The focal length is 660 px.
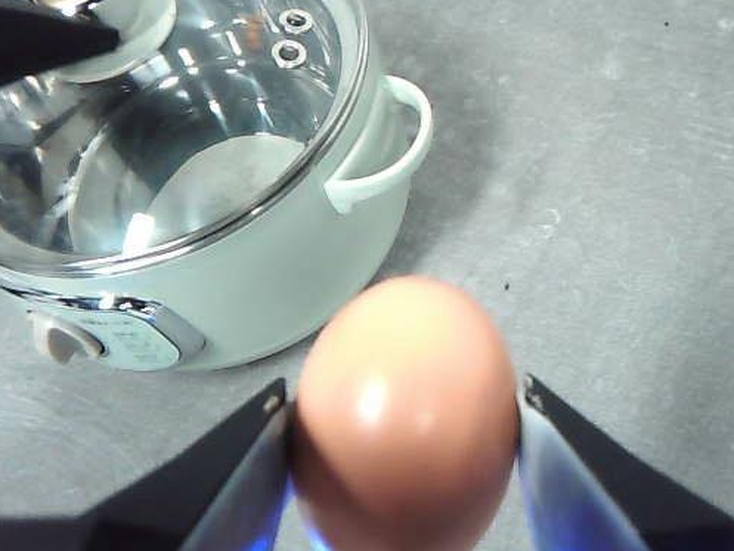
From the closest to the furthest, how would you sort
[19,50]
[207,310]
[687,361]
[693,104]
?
[19,50]
[207,310]
[687,361]
[693,104]

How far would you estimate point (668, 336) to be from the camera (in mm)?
362

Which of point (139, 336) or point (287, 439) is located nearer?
point (287, 439)

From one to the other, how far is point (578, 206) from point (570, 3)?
0.604ft

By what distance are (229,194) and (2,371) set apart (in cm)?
18.3

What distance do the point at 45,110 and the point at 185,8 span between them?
112mm

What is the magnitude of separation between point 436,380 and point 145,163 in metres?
0.406

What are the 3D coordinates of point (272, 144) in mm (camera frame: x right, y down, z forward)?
(-65, -91, 461)

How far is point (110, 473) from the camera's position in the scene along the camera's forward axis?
0.395 meters

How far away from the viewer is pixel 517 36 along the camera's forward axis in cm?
49.3

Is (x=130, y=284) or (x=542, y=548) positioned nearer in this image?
(x=542, y=548)

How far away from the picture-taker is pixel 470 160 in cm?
44.8

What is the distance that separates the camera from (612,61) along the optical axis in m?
0.462

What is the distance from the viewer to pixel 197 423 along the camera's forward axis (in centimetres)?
39.9

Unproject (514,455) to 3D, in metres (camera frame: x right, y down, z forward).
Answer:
(0.027, 0.032, 0.119)

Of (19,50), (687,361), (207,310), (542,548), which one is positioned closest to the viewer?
(542,548)

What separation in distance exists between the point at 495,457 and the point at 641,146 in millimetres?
368

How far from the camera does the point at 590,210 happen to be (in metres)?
0.410

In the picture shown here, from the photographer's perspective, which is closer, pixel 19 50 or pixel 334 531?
pixel 334 531

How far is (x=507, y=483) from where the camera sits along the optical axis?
0.118 m

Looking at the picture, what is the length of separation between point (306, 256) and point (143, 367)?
10.6cm

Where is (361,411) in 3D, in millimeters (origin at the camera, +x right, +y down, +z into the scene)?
(-1, 22, 109)

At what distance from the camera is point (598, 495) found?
86 mm
